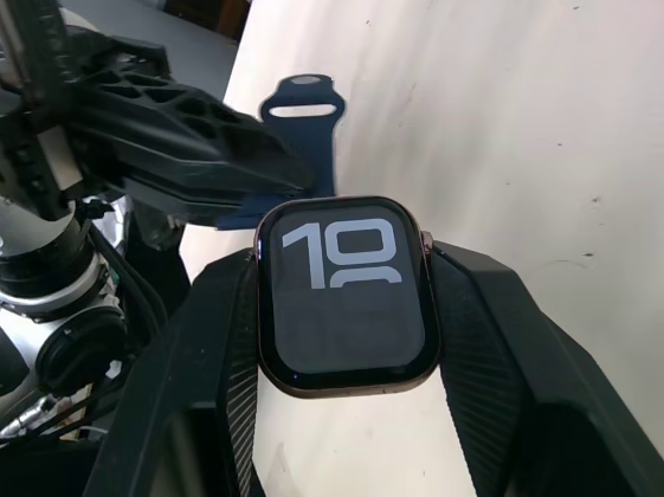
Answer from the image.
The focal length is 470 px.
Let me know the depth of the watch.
The depth of the watch is 88 mm.

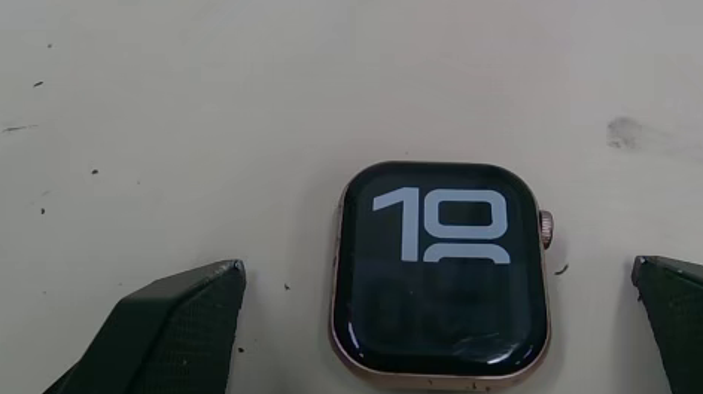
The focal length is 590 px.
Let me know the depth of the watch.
The depth of the watch is 95 mm.

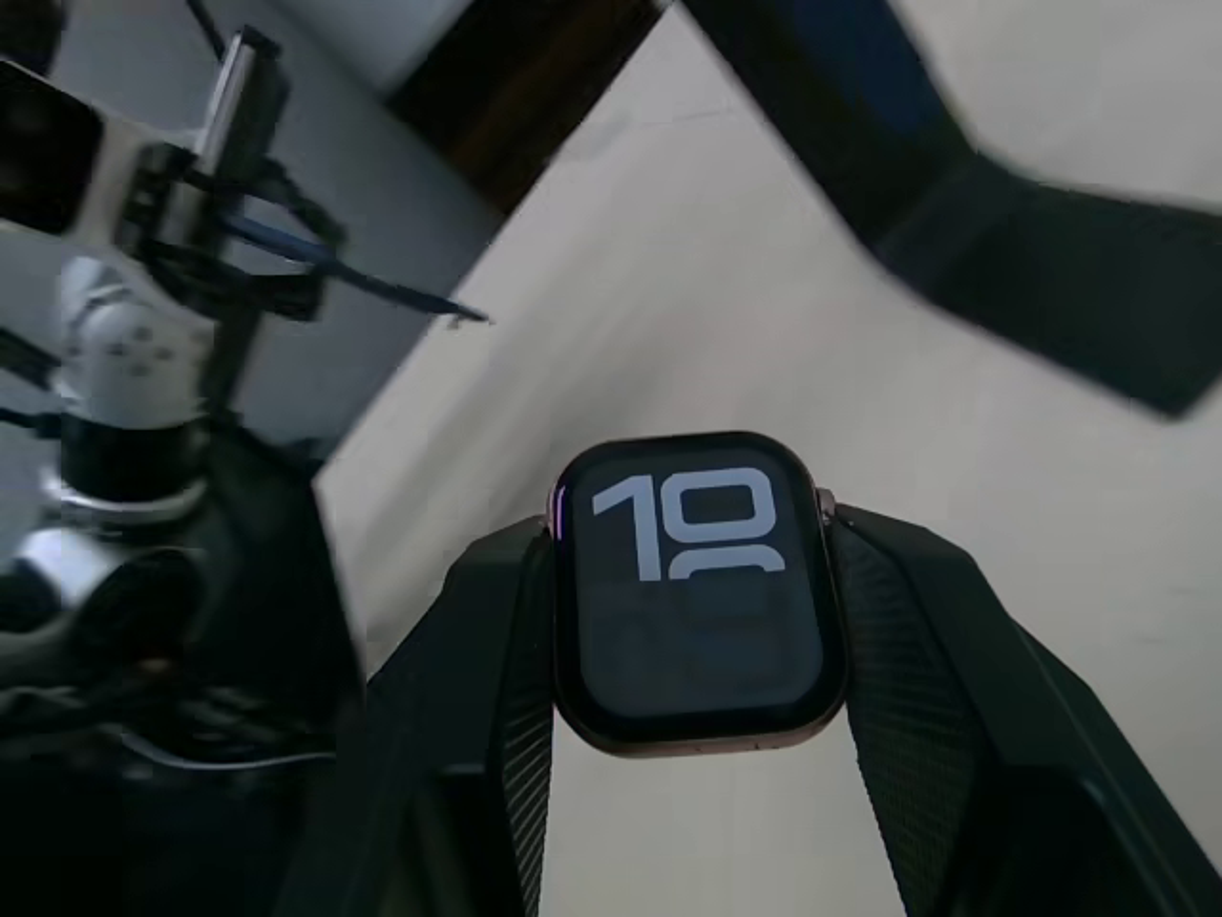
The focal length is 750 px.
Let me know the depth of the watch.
The depth of the watch is 87 mm.

